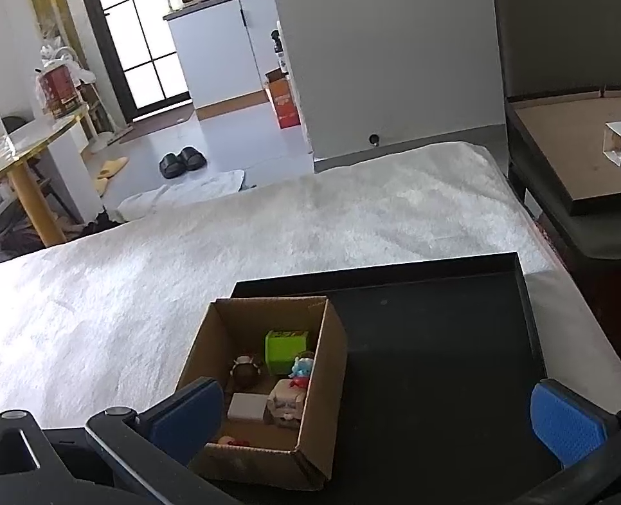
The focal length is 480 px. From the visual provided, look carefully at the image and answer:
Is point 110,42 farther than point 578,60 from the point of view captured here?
Yes

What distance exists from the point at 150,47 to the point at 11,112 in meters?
1.55

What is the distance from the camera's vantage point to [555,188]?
26.62 inches

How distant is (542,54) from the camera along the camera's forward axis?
0.80 meters

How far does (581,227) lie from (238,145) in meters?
1.87

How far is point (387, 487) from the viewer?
39.4 cm

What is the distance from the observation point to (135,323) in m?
0.68

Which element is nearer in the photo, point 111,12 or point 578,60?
point 578,60

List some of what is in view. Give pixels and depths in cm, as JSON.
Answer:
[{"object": "flat cardboard tray", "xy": [587, 145], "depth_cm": 72.2}, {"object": "beige toy", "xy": [286, 400], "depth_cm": 44.2}, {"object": "green cube", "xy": [284, 348], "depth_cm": 49.1}, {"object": "black tray", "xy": [445, 318], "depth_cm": 53.0}, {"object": "white charger block", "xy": [246, 408], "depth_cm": 47.6}, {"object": "small cardboard box", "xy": [321, 401], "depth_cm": 41.7}]

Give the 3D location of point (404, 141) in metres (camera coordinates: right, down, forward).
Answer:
(0.343, -0.415, 1.726)

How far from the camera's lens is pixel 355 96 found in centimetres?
162.9

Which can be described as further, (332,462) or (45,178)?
(45,178)

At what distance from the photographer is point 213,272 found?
744mm

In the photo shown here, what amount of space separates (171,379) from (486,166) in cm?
59.4

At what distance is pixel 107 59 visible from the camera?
9.354ft

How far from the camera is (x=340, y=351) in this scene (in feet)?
1.59

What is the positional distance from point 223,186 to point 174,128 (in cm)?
108.6

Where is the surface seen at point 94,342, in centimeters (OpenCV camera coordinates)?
(-33.3, 13.3, 67.2)
